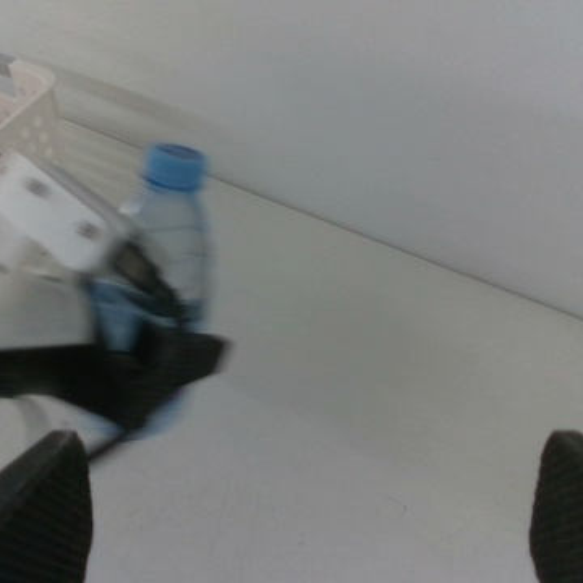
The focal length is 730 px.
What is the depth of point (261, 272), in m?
0.635
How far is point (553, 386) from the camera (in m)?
0.546
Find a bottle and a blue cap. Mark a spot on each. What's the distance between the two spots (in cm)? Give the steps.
Bottle: at (165, 209), depth ≈ 35.8 cm
Blue cap: at (177, 164), depth ≈ 34.2 cm
Offset in the image plane ≈ 2.1 cm
Depth offset = 35.8 - 34.2 = 1.6 cm
Total distance = sqrt(offset in the image plane^2 + depth offset^2) = sqrt(2.1^2 + 1.6^2) = 2.6 cm
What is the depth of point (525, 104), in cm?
49.1
